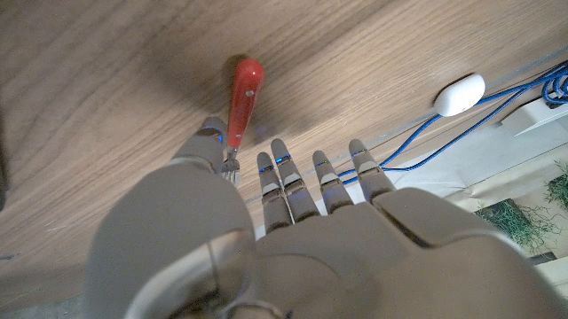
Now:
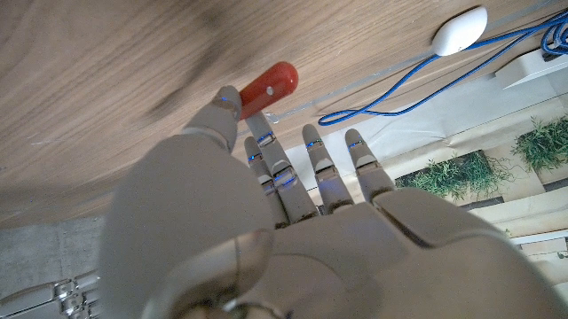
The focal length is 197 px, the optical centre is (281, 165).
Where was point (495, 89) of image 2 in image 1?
[506, 137]
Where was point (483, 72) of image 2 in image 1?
[489, 122]
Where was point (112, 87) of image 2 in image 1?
[130, 174]
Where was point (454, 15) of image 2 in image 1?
[451, 82]
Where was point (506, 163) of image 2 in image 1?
[543, 212]
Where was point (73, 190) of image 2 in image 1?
[80, 268]
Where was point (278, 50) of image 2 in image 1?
[288, 127]
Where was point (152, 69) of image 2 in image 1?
[169, 156]
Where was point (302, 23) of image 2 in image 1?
[308, 105]
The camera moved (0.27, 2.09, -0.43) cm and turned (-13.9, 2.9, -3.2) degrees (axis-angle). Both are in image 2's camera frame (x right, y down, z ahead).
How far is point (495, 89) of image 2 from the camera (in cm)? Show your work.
In image 1: (506, 137)
Lens distortion: small, but non-square pixels can throw off triangulation
Depth by eye ≈ 51.0 cm
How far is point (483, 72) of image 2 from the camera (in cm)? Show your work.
In image 1: (489, 122)
Lens distortion: small, but non-square pixels can throw off triangulation
Depth by eye ≈ 47.1 cm
